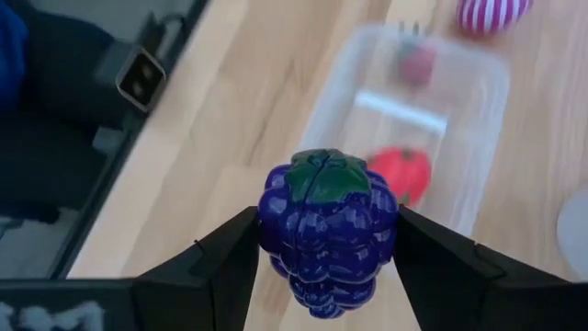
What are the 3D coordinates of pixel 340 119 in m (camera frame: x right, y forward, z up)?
(0.040, 0.272, 0.042)

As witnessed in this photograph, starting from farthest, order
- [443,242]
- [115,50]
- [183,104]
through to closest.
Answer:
1. [183,104]
2. [115,50]
3. [443,242]

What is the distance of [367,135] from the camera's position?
0.265 meters

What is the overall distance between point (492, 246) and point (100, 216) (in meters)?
0.334

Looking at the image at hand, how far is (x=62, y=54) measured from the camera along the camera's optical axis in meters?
0.457

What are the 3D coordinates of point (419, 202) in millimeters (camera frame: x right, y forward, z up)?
(101, 244, -30)

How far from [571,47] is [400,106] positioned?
0.549 ft

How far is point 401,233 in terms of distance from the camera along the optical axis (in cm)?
9.1

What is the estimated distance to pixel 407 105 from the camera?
270 millimetres

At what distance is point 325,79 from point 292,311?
0.677 ft

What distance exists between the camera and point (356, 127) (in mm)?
268

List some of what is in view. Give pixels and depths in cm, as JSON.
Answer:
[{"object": "large red fruit", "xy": [398, 175], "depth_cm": 20.7}]

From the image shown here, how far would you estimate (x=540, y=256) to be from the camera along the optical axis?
0.224 meters

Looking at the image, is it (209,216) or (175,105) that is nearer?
(209,216)

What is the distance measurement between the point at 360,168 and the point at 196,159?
0.691 feet

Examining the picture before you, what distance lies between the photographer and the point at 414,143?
259 millimetres

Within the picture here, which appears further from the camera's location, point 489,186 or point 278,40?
point 278,40

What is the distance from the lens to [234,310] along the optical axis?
0.247 ft
